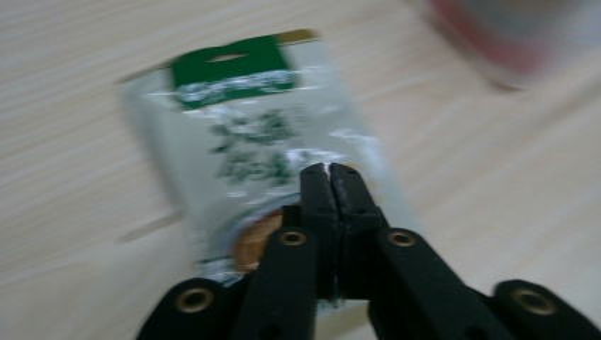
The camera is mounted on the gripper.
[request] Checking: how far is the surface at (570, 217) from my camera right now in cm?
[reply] 17.0 centimetres.
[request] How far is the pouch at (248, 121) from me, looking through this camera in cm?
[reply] 17.5 centimetres.
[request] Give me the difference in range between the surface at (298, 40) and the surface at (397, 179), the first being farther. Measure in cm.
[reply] 3.3 centimetres.
